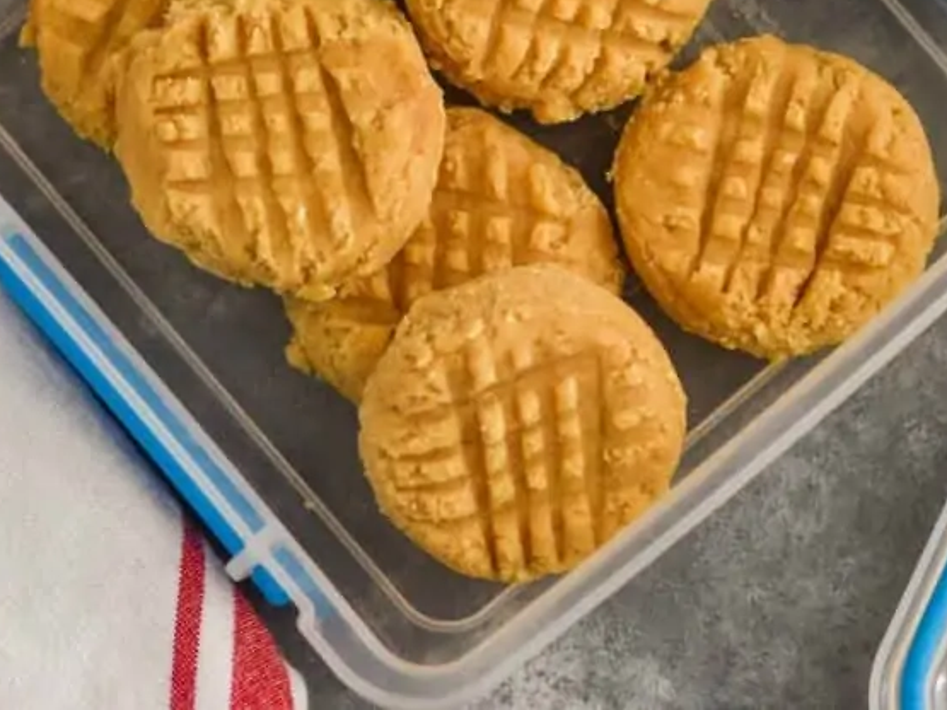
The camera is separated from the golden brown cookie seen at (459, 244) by 563mm.
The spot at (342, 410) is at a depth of 586mm.
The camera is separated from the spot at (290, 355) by 574mm.
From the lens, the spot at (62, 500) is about 567mm away.
